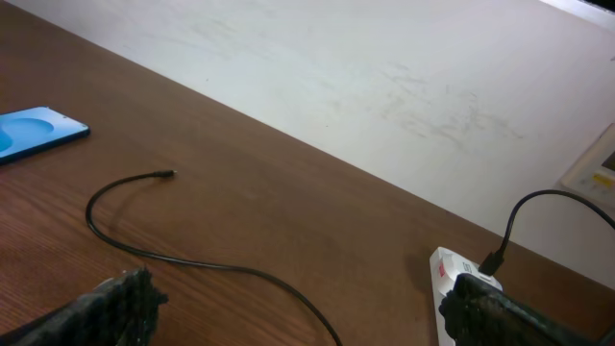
* **the phone left/right of gripper:** left
